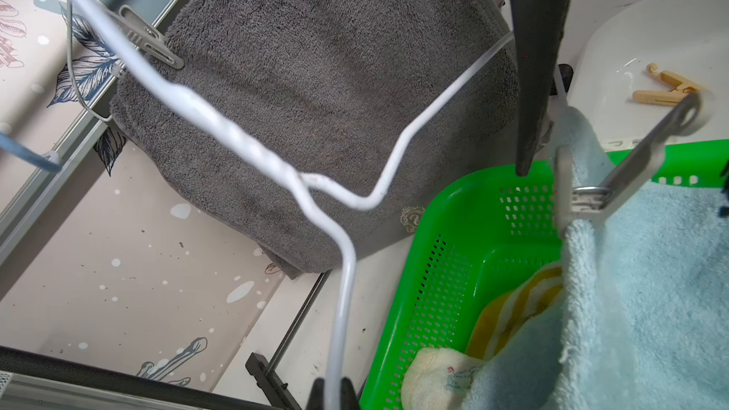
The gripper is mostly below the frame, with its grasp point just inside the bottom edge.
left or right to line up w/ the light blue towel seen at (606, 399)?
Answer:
right
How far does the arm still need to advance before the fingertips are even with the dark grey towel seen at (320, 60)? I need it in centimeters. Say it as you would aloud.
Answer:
twenty-eight centimetres
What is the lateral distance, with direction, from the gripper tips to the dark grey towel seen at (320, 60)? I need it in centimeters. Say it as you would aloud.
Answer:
one centimetre left
